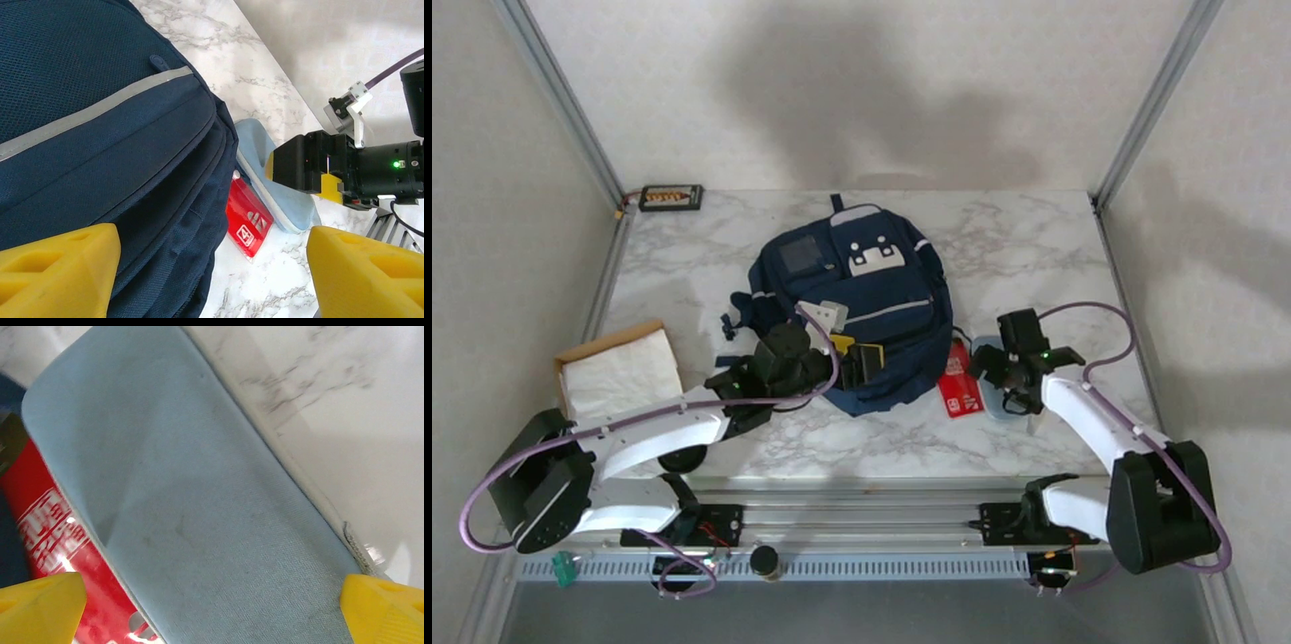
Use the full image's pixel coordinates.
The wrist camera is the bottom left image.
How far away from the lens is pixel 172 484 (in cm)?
9.8

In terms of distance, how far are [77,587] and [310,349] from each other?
13.4 centimetres

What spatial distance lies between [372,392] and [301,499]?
59 millimetres

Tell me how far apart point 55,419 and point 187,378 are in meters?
0.055

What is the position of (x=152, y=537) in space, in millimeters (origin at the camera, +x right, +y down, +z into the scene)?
(-23, 19, 99)

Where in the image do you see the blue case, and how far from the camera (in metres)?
(198,492), 0.096 metres

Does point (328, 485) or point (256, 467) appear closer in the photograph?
point (256, 467)

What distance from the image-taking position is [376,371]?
0.111 metres

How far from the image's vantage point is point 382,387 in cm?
11.1

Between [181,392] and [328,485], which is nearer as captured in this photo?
[181,392]

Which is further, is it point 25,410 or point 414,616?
point 25,410

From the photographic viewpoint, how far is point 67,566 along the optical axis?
151mm

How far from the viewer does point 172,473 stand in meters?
0.098

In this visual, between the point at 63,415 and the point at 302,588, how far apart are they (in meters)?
0.112

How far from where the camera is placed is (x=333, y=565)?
94mm

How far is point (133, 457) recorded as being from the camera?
0.327ft

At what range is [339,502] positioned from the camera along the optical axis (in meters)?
0.119

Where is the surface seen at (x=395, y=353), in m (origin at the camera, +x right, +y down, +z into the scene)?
(0.077, -0.056, 0.108)
